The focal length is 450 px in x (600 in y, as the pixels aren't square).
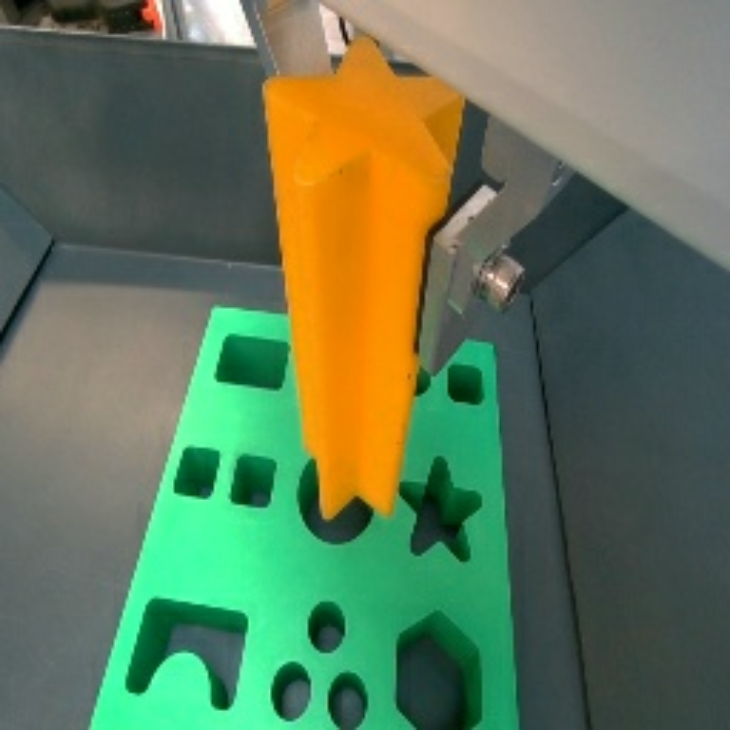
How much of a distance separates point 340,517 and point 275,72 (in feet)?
0.83

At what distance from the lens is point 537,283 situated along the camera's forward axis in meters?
0.44

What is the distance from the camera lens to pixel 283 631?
0.849 feet

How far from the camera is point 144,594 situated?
26.6 cm

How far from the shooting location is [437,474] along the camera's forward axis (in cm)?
32.2

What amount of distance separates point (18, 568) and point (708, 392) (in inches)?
19.22

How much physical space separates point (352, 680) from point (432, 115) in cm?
23.6

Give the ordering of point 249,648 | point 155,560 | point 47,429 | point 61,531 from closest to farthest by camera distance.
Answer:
point 249,648
point 155,560
point 61,531
point 47,429

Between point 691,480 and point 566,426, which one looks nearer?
point 691,480

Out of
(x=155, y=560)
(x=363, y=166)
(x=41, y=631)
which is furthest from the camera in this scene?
(x=41, y=631)

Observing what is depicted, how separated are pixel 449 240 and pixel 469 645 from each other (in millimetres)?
217

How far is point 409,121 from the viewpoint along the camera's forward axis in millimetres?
122

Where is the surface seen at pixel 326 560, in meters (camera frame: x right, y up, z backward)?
(-0.019, -0.092, -0.278)

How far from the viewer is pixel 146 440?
367 millimetres

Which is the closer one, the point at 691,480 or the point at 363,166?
the point at 363,166

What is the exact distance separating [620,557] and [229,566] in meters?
0.26

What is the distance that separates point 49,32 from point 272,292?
0.792 feet

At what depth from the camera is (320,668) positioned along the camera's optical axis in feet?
0.82

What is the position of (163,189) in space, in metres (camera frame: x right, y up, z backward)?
(-0.186, 0.127, -0.427)

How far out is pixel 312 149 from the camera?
4.49 inches

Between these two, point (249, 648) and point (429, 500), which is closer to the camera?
point (249, 648)

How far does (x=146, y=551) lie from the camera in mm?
277

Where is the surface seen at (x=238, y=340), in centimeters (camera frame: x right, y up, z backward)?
(-9.6, 1.5, -35.8)
